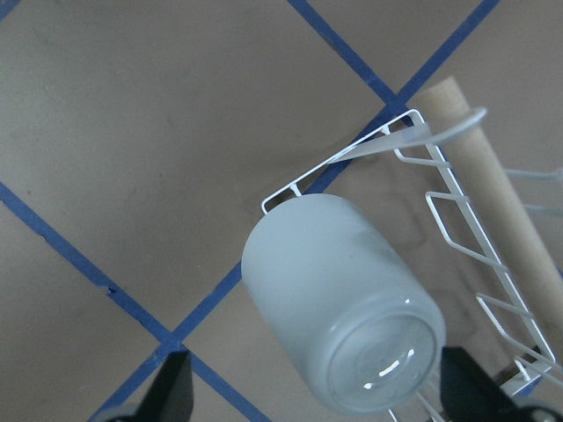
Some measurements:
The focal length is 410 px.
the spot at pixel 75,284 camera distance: 28.3 cm.
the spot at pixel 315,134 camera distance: 29.4 cm.
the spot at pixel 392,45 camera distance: 29.7 cm.
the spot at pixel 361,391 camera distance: 14.8 cm.
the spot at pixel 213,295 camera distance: 29.3 cm.
